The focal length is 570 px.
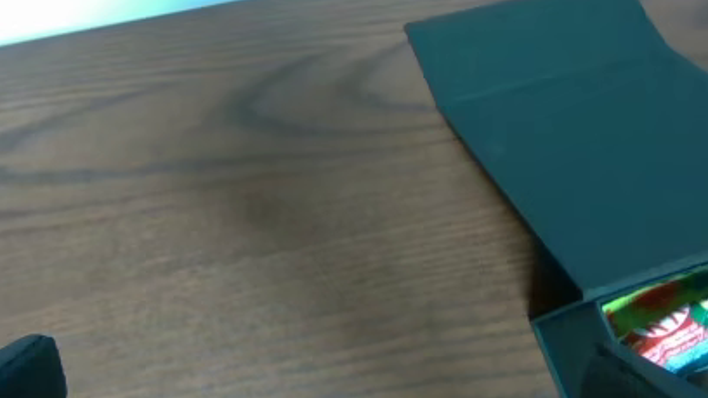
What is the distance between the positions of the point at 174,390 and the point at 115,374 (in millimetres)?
38

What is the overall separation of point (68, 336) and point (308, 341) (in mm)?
151

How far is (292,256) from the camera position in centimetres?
37.9

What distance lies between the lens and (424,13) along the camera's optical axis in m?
0.457

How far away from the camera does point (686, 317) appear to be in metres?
0.345

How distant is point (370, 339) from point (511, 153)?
0.153 metres

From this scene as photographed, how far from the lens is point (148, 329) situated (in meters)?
0.354

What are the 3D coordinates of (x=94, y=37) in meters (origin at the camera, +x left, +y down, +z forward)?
(0.204, -0.126, 0.423)

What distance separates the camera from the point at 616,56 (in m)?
0.453

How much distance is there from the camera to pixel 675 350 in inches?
13.56

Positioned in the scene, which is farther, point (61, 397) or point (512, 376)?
point (512, 376)

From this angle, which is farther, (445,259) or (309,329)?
(445,259)

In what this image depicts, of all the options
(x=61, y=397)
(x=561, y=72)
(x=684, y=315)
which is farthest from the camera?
(x=561, y=72)

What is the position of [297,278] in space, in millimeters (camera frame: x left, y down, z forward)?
(38, 52, 374)

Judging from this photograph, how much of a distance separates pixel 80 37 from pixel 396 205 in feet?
0.910

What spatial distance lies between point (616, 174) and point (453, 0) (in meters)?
0.197

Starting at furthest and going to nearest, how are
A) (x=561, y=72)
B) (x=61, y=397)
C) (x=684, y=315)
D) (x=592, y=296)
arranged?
(x=561, y=72) → (x=684, y=315) → (x=592, y=296) → (x=61, y=397)

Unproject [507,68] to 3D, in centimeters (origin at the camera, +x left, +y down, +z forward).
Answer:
(-11.9, -10.2, 44.2)

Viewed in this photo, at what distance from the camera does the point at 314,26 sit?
0.443 meters

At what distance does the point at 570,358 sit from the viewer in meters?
0.346

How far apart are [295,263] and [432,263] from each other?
9.2 cm

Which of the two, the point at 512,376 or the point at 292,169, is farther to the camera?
the point at 292,169

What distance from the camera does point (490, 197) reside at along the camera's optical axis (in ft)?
1.333
